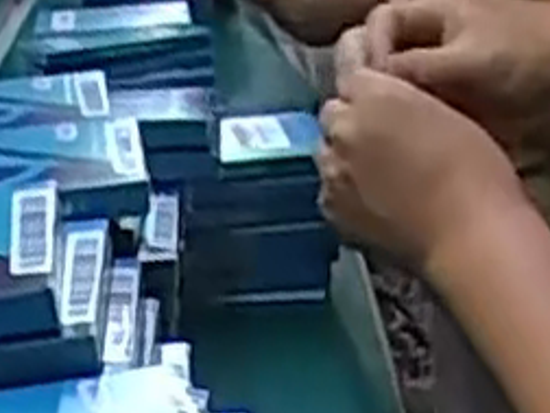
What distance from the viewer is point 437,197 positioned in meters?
0.648

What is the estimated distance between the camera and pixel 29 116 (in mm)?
526

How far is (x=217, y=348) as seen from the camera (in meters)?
0.760

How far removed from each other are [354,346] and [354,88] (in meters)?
0.153

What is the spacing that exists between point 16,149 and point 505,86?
0.360m

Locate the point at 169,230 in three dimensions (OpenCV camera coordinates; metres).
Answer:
(-0.042, 0.010, 0.580)

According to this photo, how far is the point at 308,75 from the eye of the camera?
1266 mm

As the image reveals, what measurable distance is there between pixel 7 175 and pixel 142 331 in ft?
0.225

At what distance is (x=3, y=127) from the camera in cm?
51.2

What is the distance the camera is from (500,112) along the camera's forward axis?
0.785 metres

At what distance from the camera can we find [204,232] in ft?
2.505

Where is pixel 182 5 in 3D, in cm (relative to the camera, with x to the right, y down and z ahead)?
(-7.6, -16.4, 120.5)

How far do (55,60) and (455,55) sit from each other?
0.429m

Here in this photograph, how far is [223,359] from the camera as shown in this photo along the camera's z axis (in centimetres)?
73.2

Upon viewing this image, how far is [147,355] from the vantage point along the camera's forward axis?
44.2 cm

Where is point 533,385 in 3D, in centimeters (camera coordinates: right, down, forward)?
(9.8, 6.8, 56.5)
